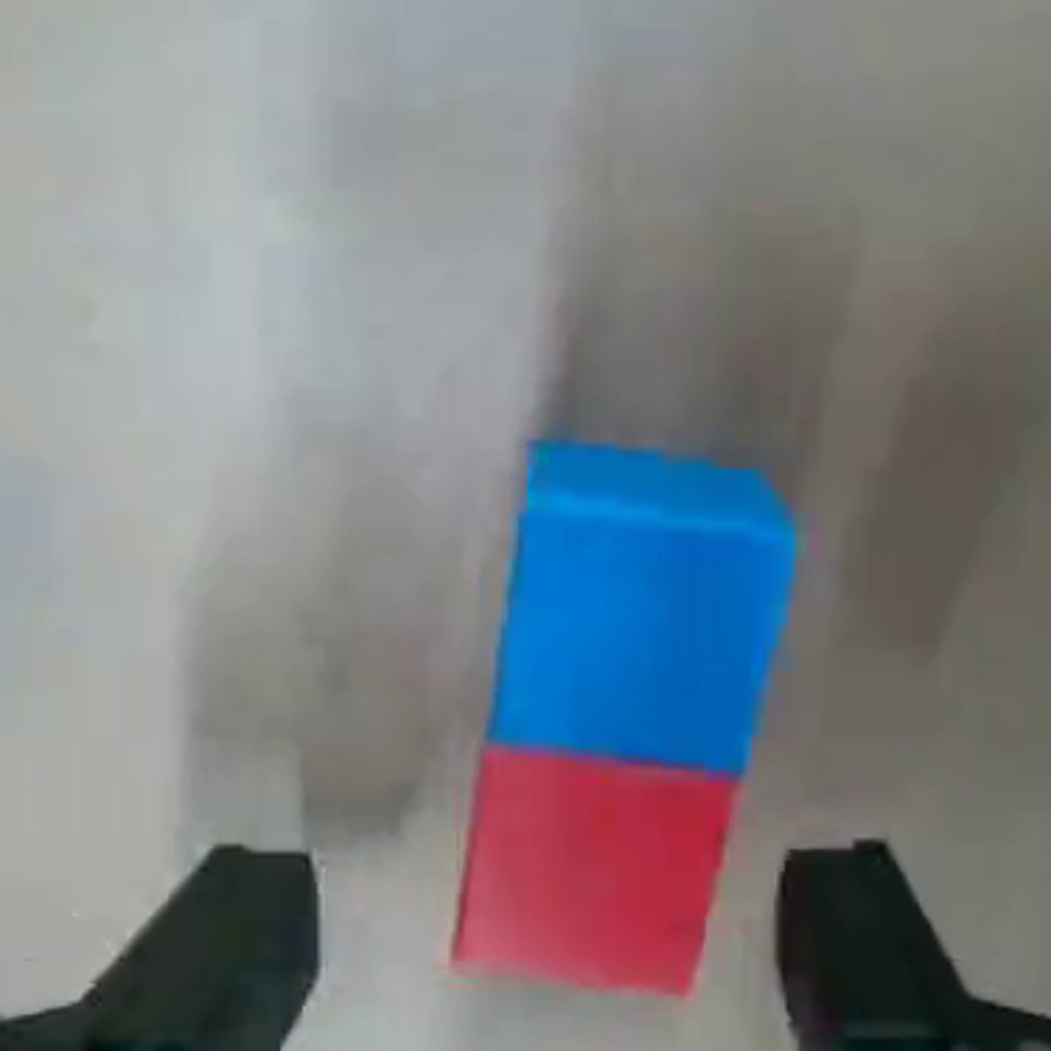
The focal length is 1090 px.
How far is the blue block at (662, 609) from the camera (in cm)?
13.8
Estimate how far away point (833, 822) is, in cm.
18.6
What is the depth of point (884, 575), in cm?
17.5
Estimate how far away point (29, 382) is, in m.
0.163
